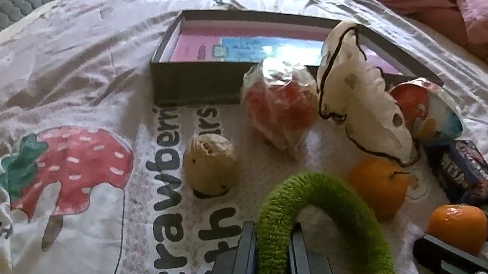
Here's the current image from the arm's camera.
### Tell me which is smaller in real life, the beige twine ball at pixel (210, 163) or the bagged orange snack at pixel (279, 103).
beige twine ball

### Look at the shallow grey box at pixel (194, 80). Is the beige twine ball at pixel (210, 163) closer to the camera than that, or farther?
closer

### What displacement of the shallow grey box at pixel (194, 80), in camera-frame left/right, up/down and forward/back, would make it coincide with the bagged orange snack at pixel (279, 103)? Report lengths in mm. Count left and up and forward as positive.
(-68, -32, -57)

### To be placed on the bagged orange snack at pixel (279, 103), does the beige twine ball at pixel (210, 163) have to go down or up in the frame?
up

